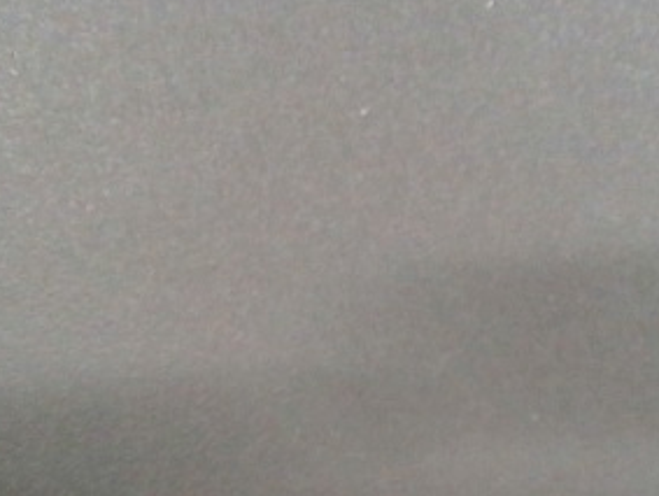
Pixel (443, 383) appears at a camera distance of 5.9 in.
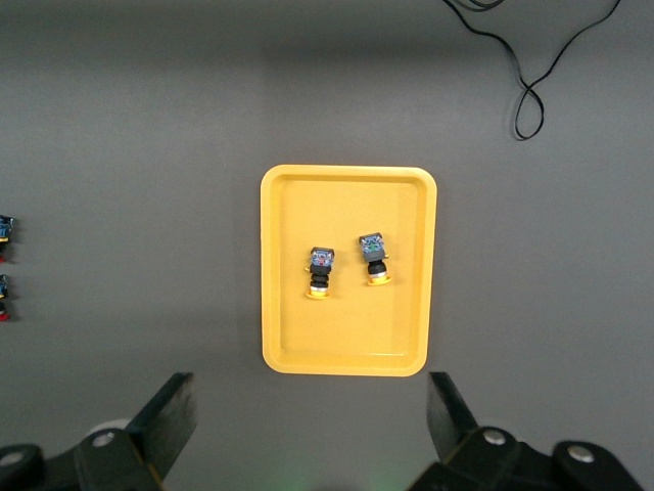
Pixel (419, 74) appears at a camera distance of 23.3 in.
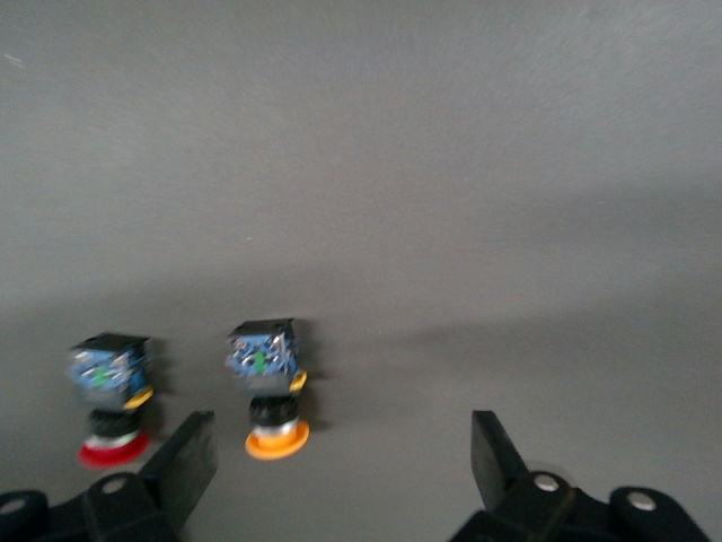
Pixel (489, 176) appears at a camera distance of 9.8 in.
